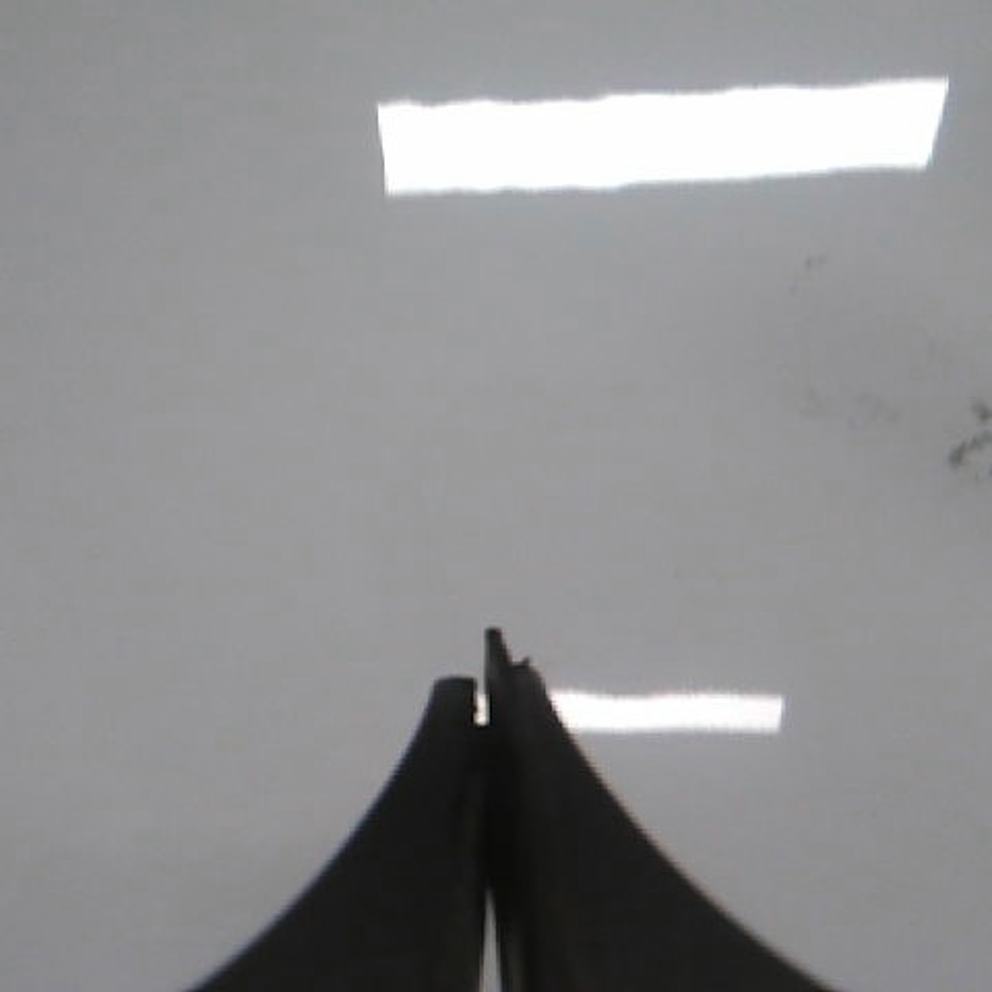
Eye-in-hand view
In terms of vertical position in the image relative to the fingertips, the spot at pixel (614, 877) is further down.
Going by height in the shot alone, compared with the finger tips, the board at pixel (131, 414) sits higher.
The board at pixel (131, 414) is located 303 mm from the end effector's fingertips.
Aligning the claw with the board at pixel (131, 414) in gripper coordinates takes 134 mm left and 43 mm down.
